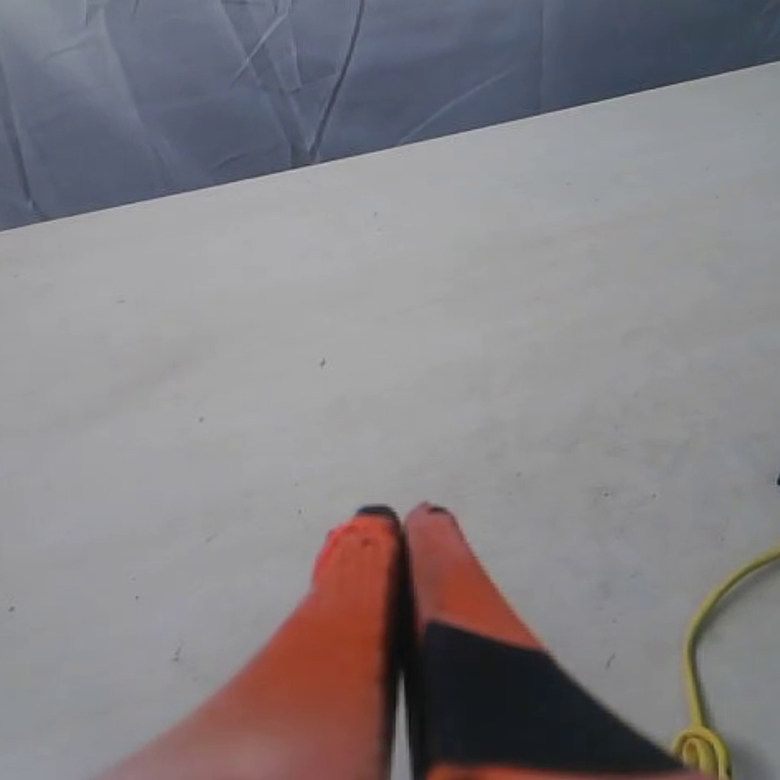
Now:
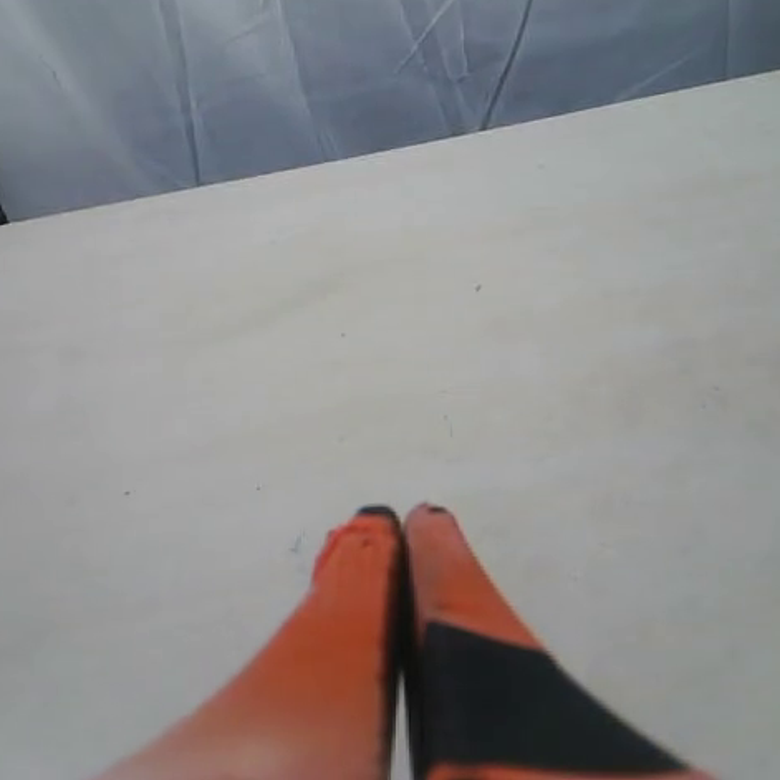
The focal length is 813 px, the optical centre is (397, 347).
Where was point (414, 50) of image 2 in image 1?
[247, 64]
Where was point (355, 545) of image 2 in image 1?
on the gripper
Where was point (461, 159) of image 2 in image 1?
[300, 201]
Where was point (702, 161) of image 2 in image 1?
[515, 216]
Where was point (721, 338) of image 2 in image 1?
[525, 421]
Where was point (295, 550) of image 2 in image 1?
[178, 660]
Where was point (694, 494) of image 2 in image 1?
[502, 582]
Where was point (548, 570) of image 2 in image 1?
hidden
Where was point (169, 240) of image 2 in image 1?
[13, 297]
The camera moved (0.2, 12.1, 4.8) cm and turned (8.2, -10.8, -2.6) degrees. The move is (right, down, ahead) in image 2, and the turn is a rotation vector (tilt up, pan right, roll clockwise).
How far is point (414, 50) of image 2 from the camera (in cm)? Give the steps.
Match in image 1: (247, 64)
Lens distortion: small
Corrected for the turn = (247, 64) rotated by (-8.2, 10.8, 2.6) degrees = (415, 190)
Disparity in y = 190 - 50 = 140 px
Pixels from centre = 190 - 347 = -157 px
Depth = (focal length * move down - pixels from centre * move ahead) / disparity = (813 * 12.1 - (-157) * 4.8) / 140 = (9837.3 - (-753.6)) / 140 = 10590.9 / 140 = 75.6 cm
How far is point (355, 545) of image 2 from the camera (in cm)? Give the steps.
Match in image 1: it moves with the camera, so can't triangulate
Depth: about 10.0 cm
